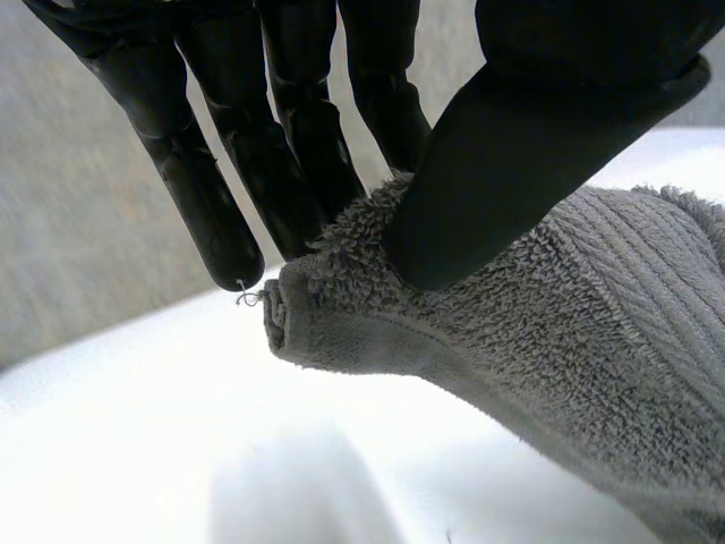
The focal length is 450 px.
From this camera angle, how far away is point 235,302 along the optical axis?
1.998 ft

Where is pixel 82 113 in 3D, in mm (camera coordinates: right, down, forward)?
(-351, -202, 550)

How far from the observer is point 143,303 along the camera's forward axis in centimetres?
64.7

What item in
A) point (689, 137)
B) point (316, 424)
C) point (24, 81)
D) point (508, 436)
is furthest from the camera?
point (689, 137)

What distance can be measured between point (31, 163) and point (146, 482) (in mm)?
443

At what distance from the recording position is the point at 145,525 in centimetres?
29.6

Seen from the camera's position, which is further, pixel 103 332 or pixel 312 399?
pixel 103 332

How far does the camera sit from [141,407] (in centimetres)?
42.6

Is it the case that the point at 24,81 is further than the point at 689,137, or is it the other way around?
the point at 689,137

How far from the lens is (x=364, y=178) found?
27.95 inches

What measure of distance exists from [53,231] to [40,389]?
202mm

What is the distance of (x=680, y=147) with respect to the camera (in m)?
0.725

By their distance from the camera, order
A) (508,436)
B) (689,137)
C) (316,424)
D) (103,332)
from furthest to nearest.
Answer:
(689,137), (103,332), (316,424), (508,436)

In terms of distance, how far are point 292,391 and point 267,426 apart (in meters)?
0.043

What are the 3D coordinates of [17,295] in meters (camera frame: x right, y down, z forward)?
(-0.461, 0.026, 0.587)

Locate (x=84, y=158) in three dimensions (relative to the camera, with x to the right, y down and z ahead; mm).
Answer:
(-358, -151, 565)

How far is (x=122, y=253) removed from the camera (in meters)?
0.616

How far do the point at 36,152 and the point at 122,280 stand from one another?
0.624 ft

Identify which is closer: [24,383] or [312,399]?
[312,399]

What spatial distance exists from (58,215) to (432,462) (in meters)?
0.565

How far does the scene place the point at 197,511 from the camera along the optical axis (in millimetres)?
295

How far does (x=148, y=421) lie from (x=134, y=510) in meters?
0.105

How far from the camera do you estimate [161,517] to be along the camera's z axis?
0.977 ft
